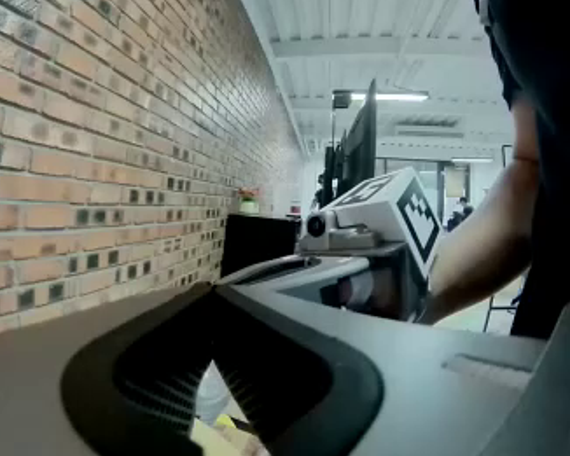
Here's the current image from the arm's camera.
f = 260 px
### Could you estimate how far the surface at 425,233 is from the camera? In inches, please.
Approximately 8 in.

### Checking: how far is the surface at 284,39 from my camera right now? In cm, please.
Approximately 274 cm.

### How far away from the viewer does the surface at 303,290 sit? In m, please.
Approximately 0.16 m.

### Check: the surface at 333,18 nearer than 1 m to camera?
No.

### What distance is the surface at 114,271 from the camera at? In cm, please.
Approximately 68 cm.

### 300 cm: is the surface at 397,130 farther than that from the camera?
Yes.

